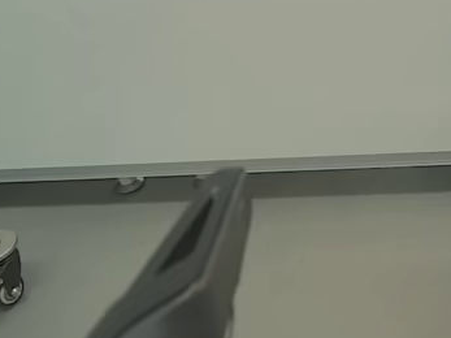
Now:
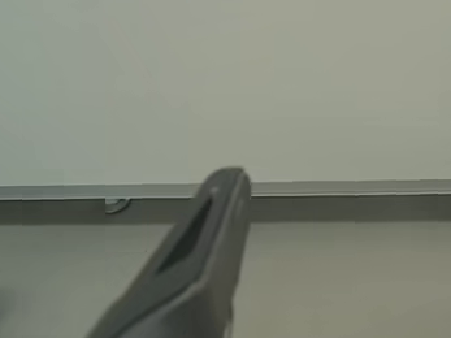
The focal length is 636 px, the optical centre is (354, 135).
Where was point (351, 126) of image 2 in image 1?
[348, 104]
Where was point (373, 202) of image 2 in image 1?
[368, 177]
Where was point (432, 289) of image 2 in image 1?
[423, 249]
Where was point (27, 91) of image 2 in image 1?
[55, 78]
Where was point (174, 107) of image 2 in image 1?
[189, 89]
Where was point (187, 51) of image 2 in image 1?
[202, 38]
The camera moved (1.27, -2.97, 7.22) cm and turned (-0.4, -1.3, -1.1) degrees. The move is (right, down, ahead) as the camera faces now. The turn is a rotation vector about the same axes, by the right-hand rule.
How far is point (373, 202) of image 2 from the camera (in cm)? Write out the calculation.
In image 1: (368, 177)
Lens distortion: small
Corrected for the turn = (368, 177) rotated by (0.4, 1.3, 1.1) degrees = (382, 173)
Parallax in y = 173 - 202 = -29 px
Pixels from centre = 173 - 135 = 38 px
Depth = (focal length * move down - pixels from centre * move ahead) / parallax = (636 * (-2.97) - 38 * 7.22) / (-29) = (-1888.92 - 274.36) / (-29) = -2163.28 / (-29) = 74.6 cm
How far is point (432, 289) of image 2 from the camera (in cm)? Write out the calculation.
In image 1: (423, 249)
Lens distortion: small
Corrected for the turn = (423, 249) rotated by (0.4, 1.3, 1.1) degrees = (435, 246)
Parallax in y = 246 - 289 = -43 px
Pixels from centre = 246 - 135 = 111 px
Depth = (focal length * move down - pixels from centre * move ahead) / parallax = (636 * (-2.97) - 111 * 7.22) / (-43) = (-1888.92 - 801.42) / (-43) = -2690.34 / (-43) = 62.6 cm
